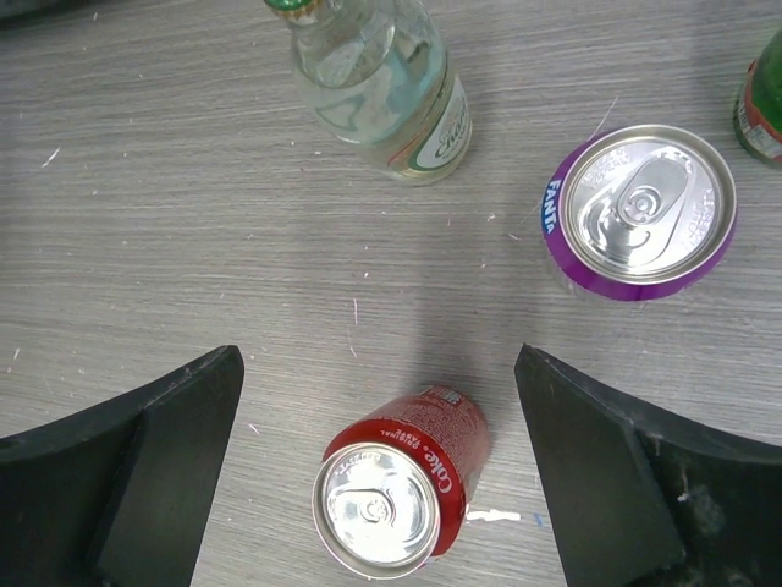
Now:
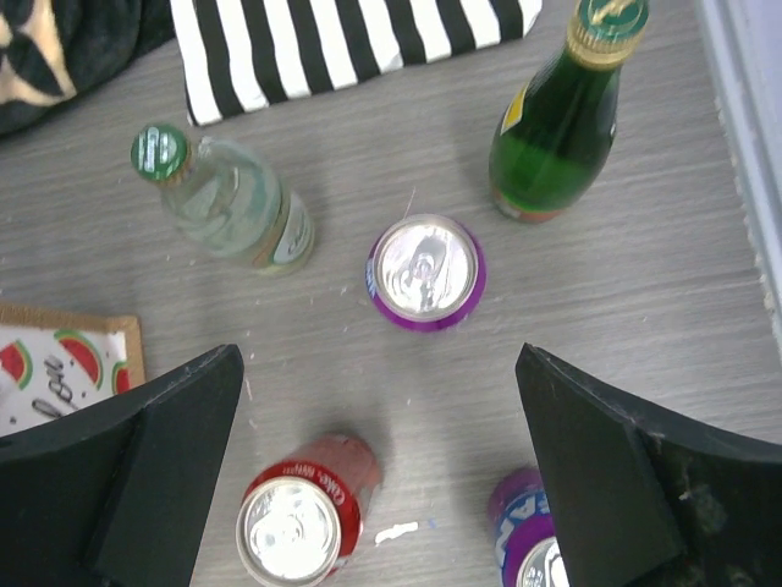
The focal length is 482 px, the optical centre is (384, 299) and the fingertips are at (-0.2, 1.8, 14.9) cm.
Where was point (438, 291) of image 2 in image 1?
[653, 244]
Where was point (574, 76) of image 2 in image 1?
out of view
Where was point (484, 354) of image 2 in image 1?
[662, 335]
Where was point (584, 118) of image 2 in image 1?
out of view
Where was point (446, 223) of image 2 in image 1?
[698, 144]
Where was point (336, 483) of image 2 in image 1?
[444, 466]
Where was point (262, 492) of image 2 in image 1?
[351, 451]
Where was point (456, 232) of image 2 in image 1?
[710, 162]
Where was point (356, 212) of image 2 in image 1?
[528, 117]
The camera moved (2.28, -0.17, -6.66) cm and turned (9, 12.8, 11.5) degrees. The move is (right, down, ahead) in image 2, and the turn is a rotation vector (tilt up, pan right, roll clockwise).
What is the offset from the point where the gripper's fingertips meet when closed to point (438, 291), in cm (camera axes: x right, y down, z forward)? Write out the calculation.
In image 1: (653, 244)
Lens distortion: small
With the camera's turn undone = (653, 244) rotated by (-9, -12.8, -11.5) degrees = (517, 284)
Disparity in x = 517 - 438 = 79 px
Pixels from centre = 517 - 384 = 133 px
Depth = (focal length × move right - pixels from centre × move ahead) / disparity = (482 × 2.28 - 133 × (-6.66)) / 79 = (1098.96 - (-885.78)) / 79 = 1984.74 / 79 = 25.1 cm
Right of the camera = (x - centre x) × depth / focal length = (438 - 384) × 25.1 / 482 = 2.8 cm
Down from the camera = (y - centre y) × depth / focal length = (291 - 299) × 25.1 / 482 = -0.4 cm
From the fingertips = (right, down, depth) - fingertips = (2.8, -0.4, 25.1) - (-0.2, 1.8, 14.9) = (3.0, -2.2, 10.2) cm
Would closing now pinch that exact spot? no
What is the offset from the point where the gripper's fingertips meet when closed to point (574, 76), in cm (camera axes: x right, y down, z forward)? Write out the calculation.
In image 1: out of view, so can't triangulate
Depth by eye ≈ 20.0 cm
Right of the camera = (x - centre x) × depth / focal length = (574 - 384) × 20.0 / 482 = 7.9 cm
Down from the camera = (y - centre y) × depth / focal length = (76 - 299) × 20.0 / 482 = -9.3 cm
From the fingertips = (right, down, depth) - fingertips = (7.9, -9.3, 20.0) - (-0.2, 1.8, 14.9) = (8.1, -11.1, 5.1) cm
Would closing now pinch that exact spot? no
